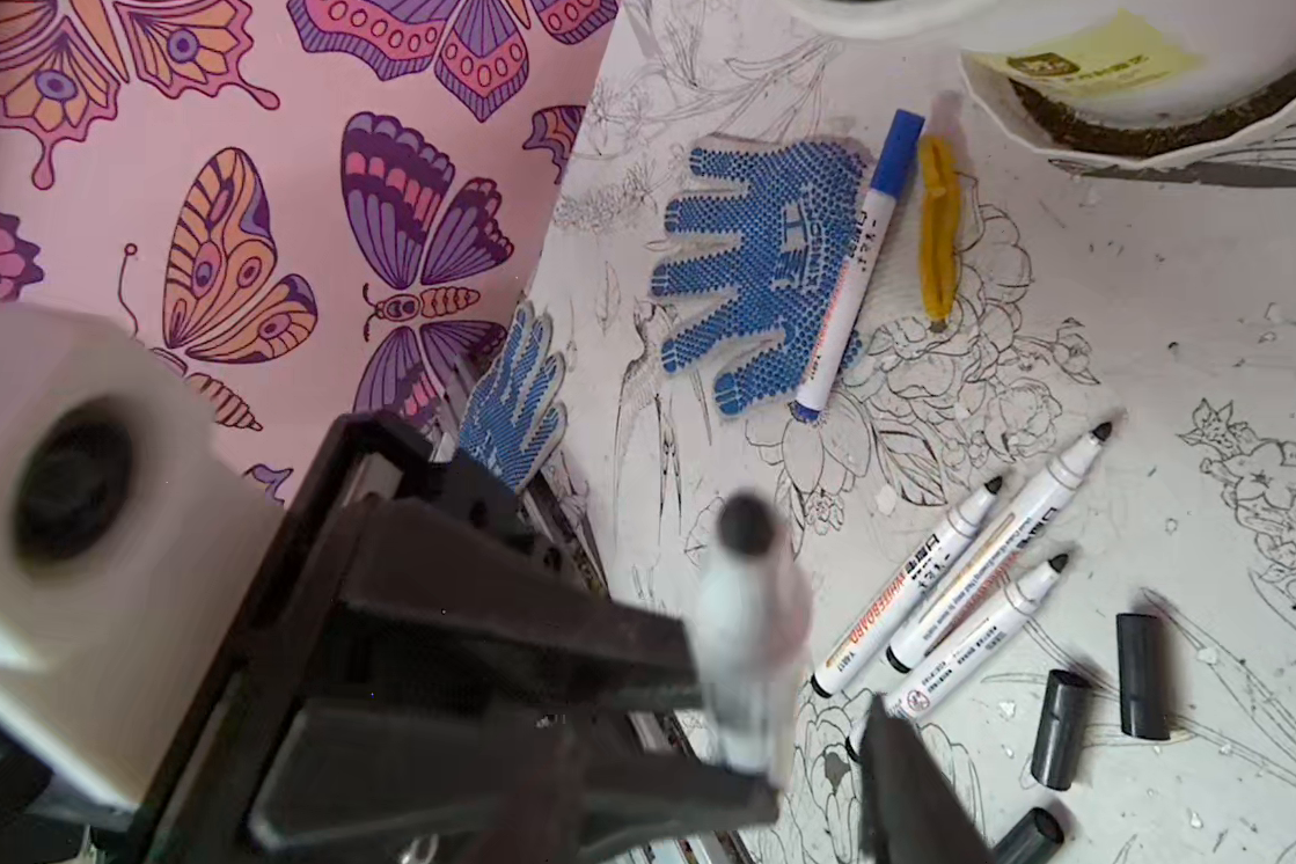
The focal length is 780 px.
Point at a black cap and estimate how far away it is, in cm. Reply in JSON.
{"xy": [1066, 703], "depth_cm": 26.3}
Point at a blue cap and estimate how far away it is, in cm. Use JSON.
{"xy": [895, 158], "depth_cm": 34.1}
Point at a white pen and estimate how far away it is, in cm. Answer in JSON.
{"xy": [958, 529], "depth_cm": 30.3}
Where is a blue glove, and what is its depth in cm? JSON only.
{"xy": [780, 220], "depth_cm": 41.3}
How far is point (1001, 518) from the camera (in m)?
0.290
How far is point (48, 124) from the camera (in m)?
0.518
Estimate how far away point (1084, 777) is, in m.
0.266
